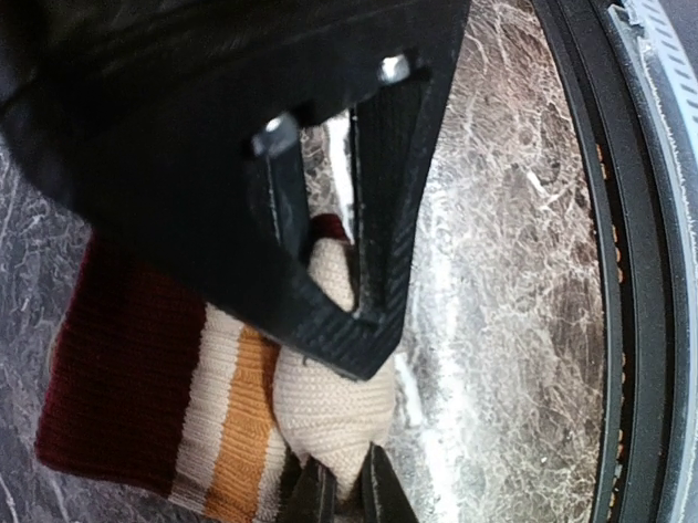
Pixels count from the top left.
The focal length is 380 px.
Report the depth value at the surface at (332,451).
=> The depth is 7.8 centimetres.
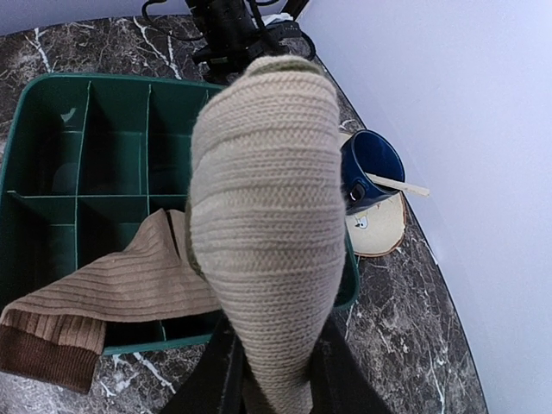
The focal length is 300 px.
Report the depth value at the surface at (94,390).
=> The depth is 19.7 centimetres.
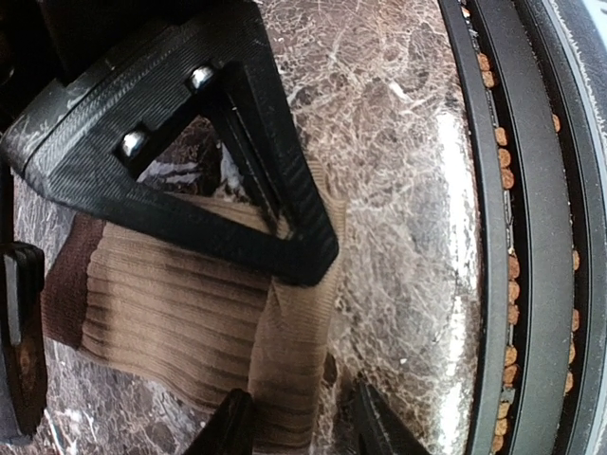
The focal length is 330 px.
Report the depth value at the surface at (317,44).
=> The depth is 12.7 centimetres.
